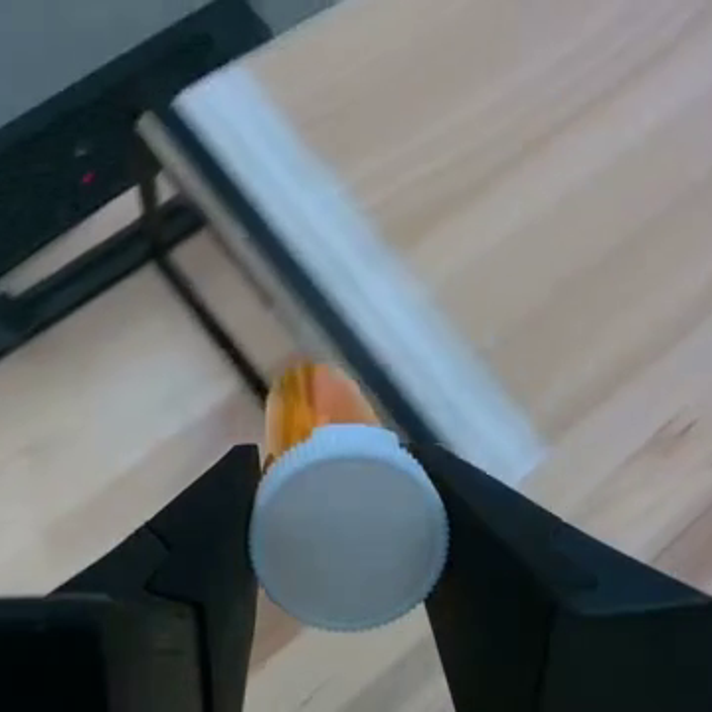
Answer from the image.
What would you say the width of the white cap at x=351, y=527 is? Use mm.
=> 26 mm
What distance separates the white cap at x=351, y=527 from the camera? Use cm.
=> 8.3 cm
